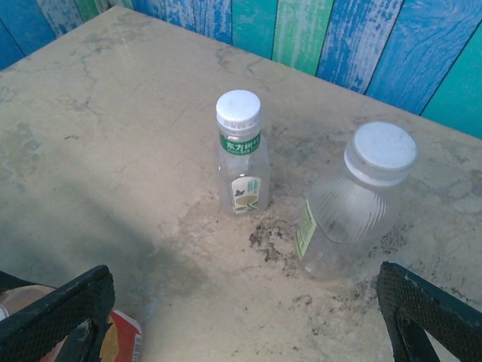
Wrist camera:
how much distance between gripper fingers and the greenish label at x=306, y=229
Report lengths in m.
~0.183 m
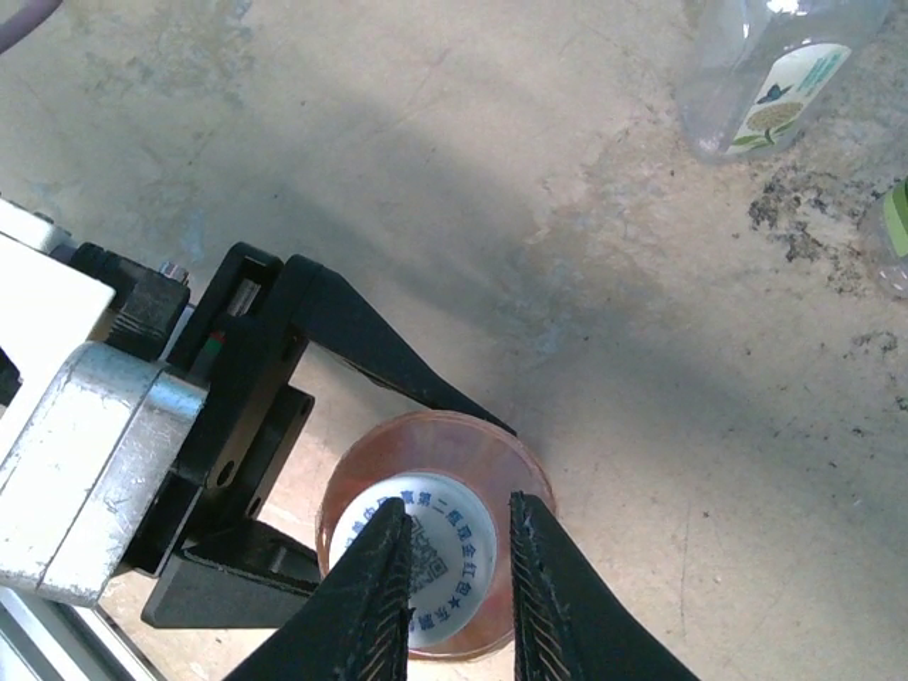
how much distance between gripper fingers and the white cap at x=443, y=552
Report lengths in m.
~0.009 m
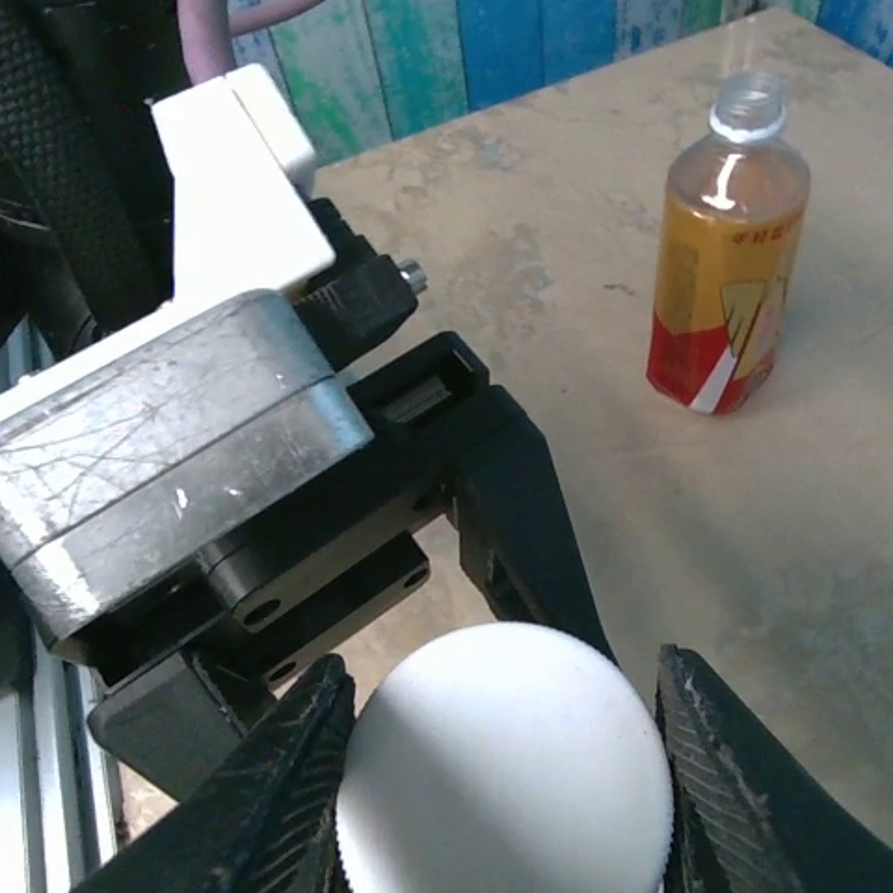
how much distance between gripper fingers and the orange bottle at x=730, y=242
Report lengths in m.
~0.281 m
